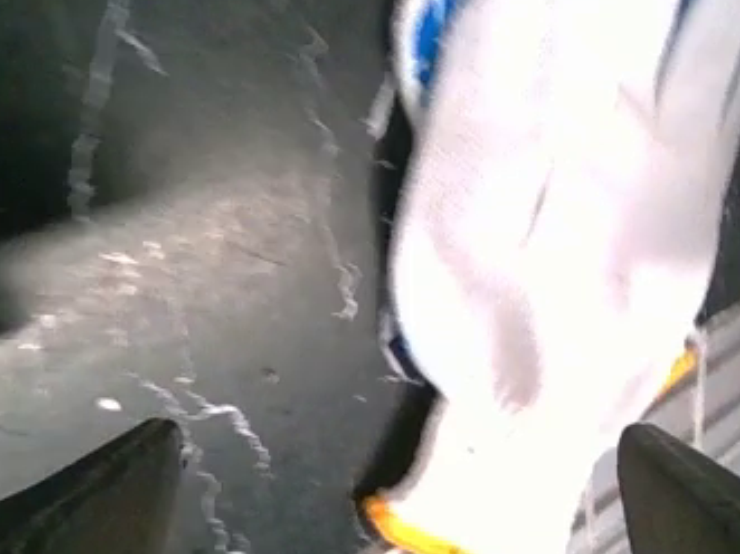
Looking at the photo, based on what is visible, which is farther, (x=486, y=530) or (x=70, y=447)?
(x=486, y=530)

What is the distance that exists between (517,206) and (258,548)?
10.9cm

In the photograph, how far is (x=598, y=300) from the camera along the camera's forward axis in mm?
243

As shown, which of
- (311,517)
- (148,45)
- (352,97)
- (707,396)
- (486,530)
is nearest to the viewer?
(148,45)

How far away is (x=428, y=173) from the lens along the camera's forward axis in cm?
20.8

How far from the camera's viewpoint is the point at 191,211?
0.184 meters

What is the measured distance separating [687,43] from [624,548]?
196 millimetres

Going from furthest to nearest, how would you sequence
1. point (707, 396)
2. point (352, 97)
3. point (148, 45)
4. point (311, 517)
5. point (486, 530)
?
point (707, 396) > point (486, 530) > point (311, 517) > point (352, 97) > point (148, 45)

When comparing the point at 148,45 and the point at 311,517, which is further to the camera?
the point at 311,517

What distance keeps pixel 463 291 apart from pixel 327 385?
0.042 m

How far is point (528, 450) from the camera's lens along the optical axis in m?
0.248

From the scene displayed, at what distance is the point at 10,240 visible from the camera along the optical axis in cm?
16.3

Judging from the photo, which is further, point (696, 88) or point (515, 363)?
point (696, 88)

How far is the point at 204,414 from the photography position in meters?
0.201

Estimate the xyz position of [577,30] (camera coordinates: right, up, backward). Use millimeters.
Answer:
(52, 61, -220)

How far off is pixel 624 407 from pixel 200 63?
17.5 cm

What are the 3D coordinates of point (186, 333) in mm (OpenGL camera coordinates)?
(-40, -13, -192)

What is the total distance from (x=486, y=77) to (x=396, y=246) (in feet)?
0.153

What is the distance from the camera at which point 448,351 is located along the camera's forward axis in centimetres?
22.7

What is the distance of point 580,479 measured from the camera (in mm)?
263

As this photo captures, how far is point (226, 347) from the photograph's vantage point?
199 millimetres

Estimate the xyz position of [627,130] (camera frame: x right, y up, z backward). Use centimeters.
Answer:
(6.9, 3.9, -23.6)

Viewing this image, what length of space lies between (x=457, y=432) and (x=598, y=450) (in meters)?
0.060
